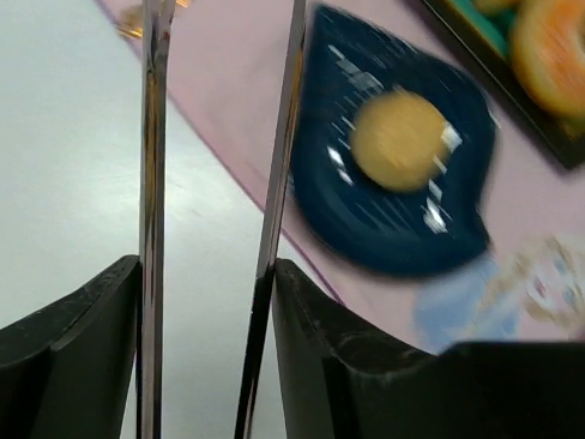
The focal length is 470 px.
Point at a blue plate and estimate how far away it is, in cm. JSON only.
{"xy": [422, 233], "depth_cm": 32.8}
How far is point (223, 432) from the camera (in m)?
0.339
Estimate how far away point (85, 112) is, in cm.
36.3
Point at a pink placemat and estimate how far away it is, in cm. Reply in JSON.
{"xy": [546, 278], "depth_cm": 35.0}
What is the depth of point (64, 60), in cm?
36.7
